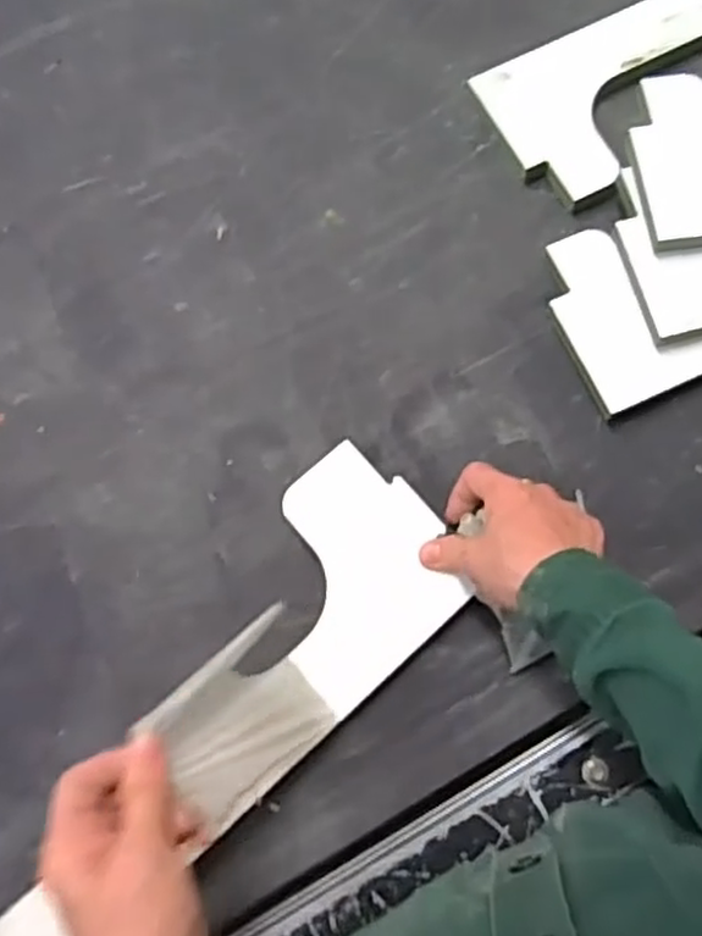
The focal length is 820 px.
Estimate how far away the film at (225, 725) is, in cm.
45.1
